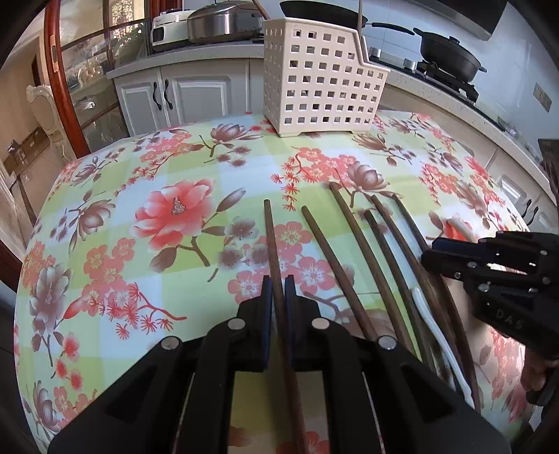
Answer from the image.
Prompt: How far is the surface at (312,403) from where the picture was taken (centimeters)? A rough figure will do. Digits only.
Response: 9

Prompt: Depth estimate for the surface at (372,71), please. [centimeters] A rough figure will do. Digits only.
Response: 19

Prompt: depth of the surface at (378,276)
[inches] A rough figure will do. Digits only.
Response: 5

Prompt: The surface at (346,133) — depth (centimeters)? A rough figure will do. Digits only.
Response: 27

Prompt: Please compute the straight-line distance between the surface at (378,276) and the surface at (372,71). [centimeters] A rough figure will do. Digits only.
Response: 23

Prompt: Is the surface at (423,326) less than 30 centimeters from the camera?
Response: Yes.

